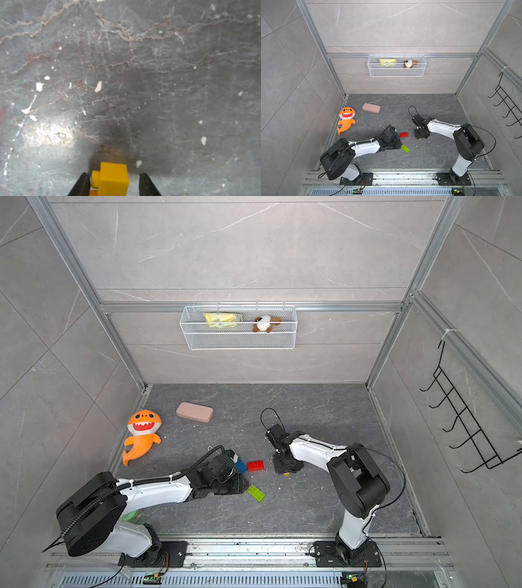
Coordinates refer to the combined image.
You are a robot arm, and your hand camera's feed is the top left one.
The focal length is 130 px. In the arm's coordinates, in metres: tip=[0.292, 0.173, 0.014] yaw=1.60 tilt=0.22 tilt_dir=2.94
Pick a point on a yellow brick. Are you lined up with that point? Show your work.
Yellow brick: pixel (112, 191)
Where the gripper would land: (117, 178)
Error right in the image ≈ -0.004 m
Error up in the image ≈ 0.001 m
Image right, in the arm's axes = (cos(yaw), sin(yaw)) = (cos(1.60), sin(1.60)) = (-0.029, 1.000)
Image up, in the arm's axes = (-sin(yaw), cos(yaw)) = (-1.000, -0.029)
Move = error right × image right + error up × image up = -0.004 × (-0.029, 1.000) + 0.001 × (-1.000, -0.029) = (-0.001, -0.004) m
New position = tip + move = (0.292, 0.173) + (-0.001, -0.004) = (0.291, 0.169) m
Length of the move = √((-0.001)² + (-0.004)²) = 0.004 m
Lined up (within 0.02 m)? 0.004 < 0.02, so yes
